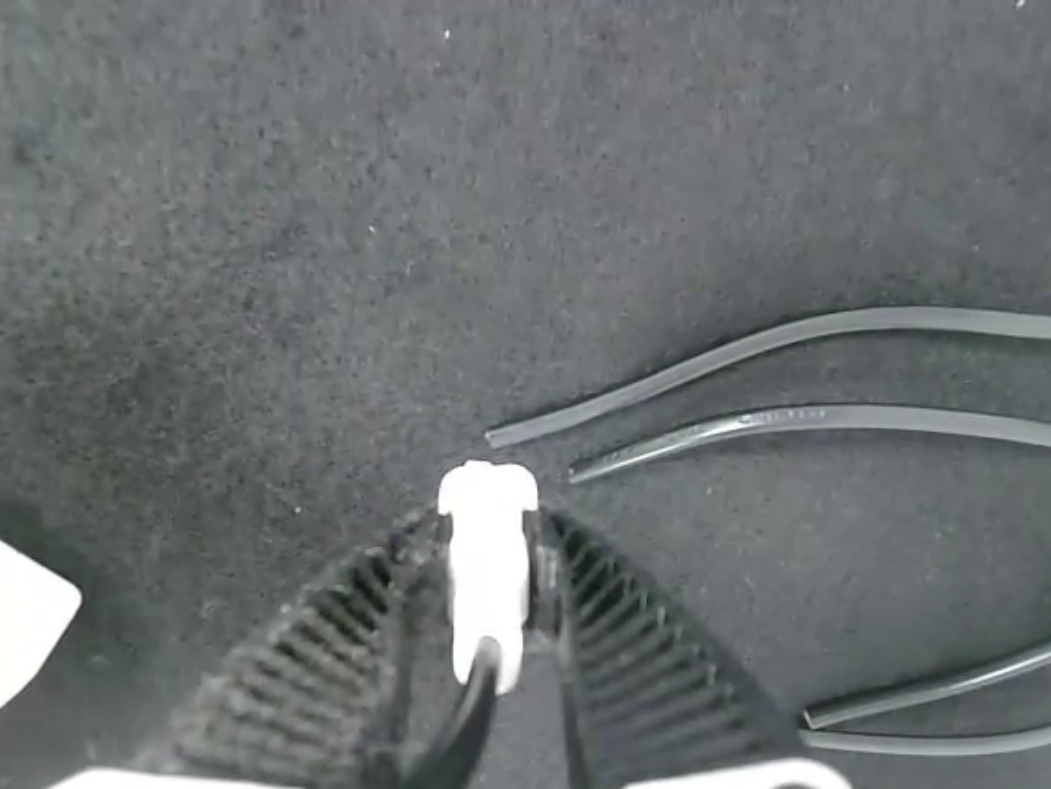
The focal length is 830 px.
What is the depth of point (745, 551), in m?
0.188
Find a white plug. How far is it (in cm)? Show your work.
Pixel: (487, 496)
Edges: (472, 661), (491, 463)
Apparent span = √((491 - 472)² + (661 - 463)²) = 199 px
Physical span ≈ 3.0 cm
Distance = focal length × physical span / apparent span = 830 × 3.0 / 199 = 12.5 cm
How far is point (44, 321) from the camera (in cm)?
17.0
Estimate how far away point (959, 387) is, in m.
0.178
